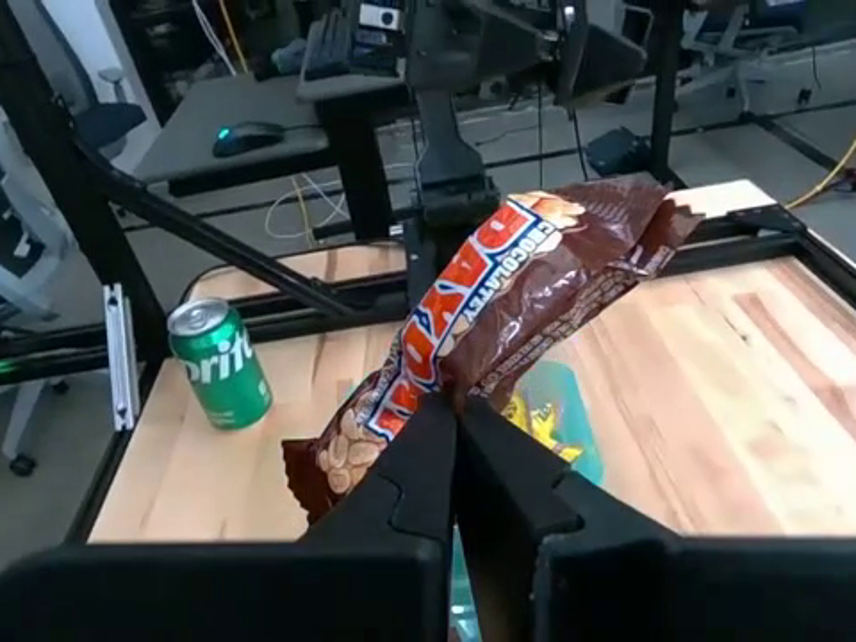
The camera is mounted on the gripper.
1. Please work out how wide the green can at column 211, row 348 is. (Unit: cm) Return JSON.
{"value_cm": 5.9}
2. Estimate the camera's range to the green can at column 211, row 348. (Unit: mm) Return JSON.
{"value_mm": 499}
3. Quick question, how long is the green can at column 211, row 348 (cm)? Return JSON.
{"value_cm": 13.0}
